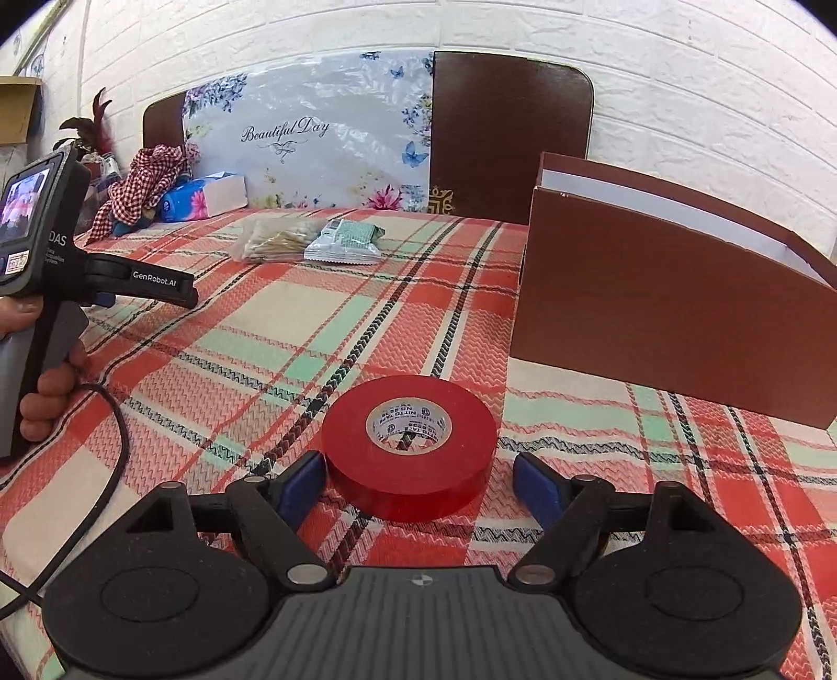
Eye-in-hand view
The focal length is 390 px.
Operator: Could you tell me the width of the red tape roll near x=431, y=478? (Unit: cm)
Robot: around 6 cm
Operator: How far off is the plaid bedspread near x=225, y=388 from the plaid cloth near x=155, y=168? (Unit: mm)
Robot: around 563 mm
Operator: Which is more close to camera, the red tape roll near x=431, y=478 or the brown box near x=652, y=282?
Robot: the red tape roll
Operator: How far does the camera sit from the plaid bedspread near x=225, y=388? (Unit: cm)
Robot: around 19 cm
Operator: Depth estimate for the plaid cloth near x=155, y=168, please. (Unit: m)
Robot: around 0.47 m
